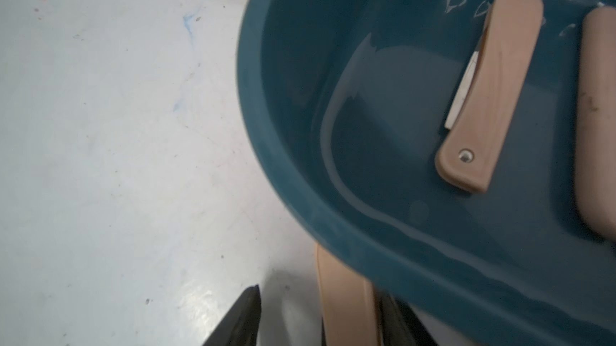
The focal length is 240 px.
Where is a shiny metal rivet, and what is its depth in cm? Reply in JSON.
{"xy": [466, 156], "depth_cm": 9.8}
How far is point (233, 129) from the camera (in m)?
0.12
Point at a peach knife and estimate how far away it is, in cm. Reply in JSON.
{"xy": [348, 319], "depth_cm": 8.6}
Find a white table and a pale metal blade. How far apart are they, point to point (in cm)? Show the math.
White table: at (97, 133), depth ≈ 12.5 cm
Pale metal blade: at (462, 97), depth ≈ 10.8 cm
Difference across the image ≈ 18.1 cm
Depth difference = 12.5 − 10.8 = 1.7 cm
Distance = √(difference across the image² + depth difference²) = √(18.1² + 1.7²) = 18.2 cm
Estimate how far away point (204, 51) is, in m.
0.13
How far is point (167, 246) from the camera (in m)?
0.11
